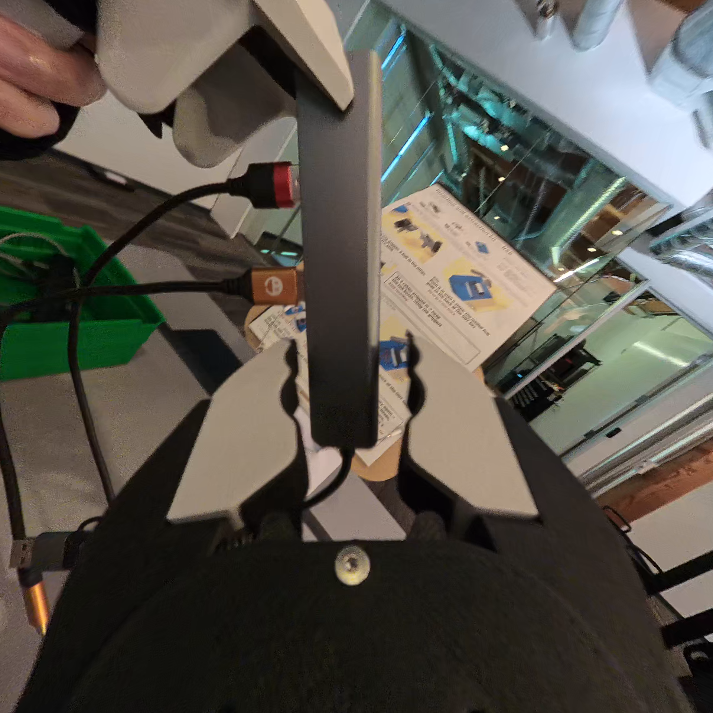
1. Depth to the printed instruction sheet at 443,289, please.
A. 29.3 cm
B. 44.7 cm
B.
2. Taking depth into account, what's the distance between the grey table at 135,405 and the spot at pixel 522,0?
A. 706.3 cm
B. 345.3 cm
B.
3. Using depth, how far is the red-collared plug at 277,185 from the printed instruction sheet at 443,289?
A. 37.8 cm
B. 159.6 cm
C. 77.7 cm
D. 18.4 cm
A.
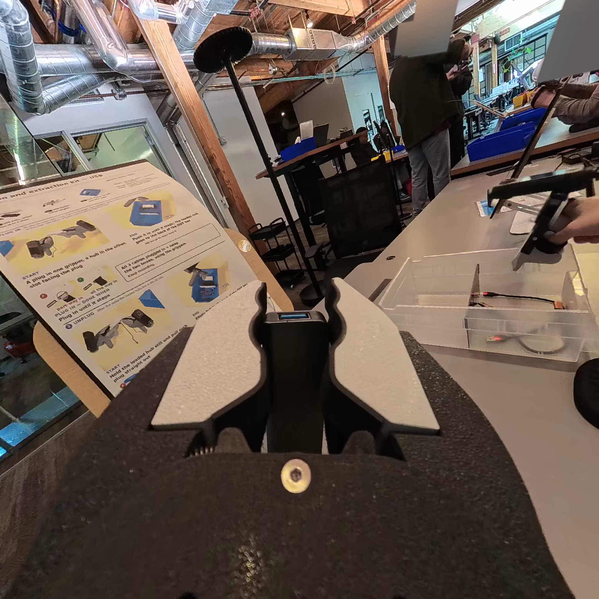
4. Depth to the box at 421,311, please.
A. 95.2 cm
B. 21.0 cm
C. 202.8 cm
D. 44.7 cm
D.
5. Taking depth into account, what's the distance between the instruction board at 97,259 and the black lamp pole at 276,188?
A. 184.6 cm
B. 69.8 cm
C. 113.5 cm
A.
6. Using depth, how far is the black USB hub at 294,350 from the box at 421,311?
A. 69.7 cm
B. 40.1 cm
B.
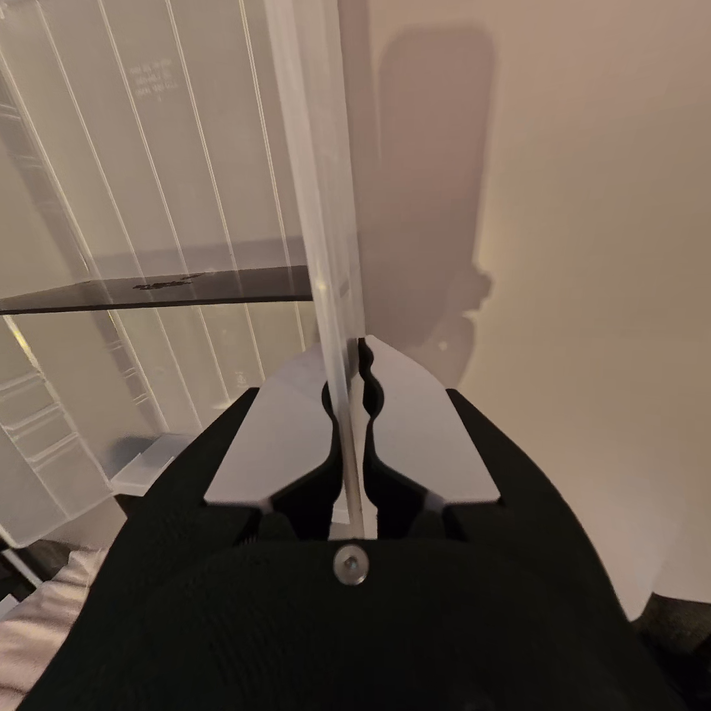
7. Depth to the spot at pixel 292,679, please.
A. 2.0 cm
B. 3.9 cm
B.
8. Taking depth into account, what's the distance between the spot at pixel 306,158 and the spot at pixel 13,660?
A. 68.8 cm
B. 20.2 cm
C. 37.3 cm
D. 127.0 cm
A.
9. Using depth, how far is the spot at pixel 370,167 from the spot at pixel 47,655?
A. 67.9 cm
B. 33.4 cm
C. 16.4 cm
A.
